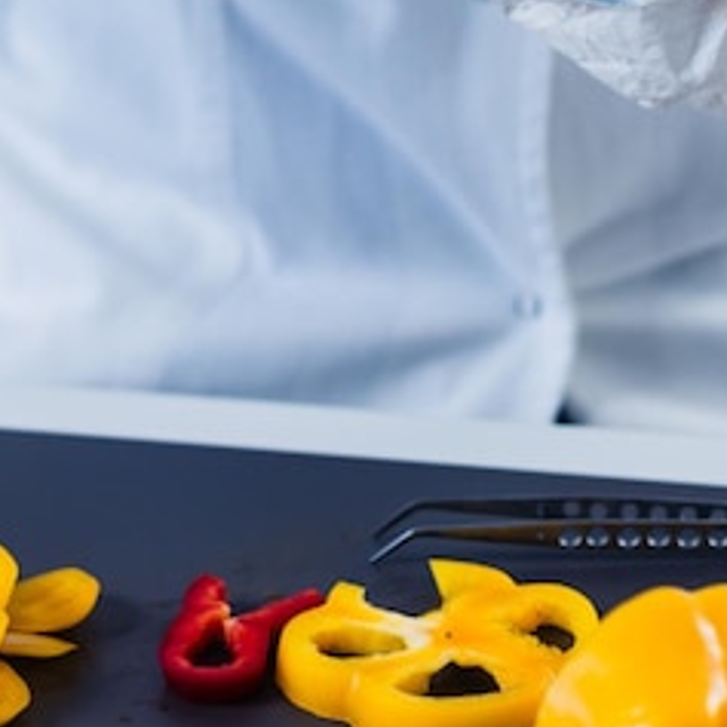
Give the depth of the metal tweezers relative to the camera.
Roughly 115 cm from the viewpoint.

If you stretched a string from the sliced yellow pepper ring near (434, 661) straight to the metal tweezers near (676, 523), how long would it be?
10 cm or so.

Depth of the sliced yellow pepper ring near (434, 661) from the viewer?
108 cm from the camera.

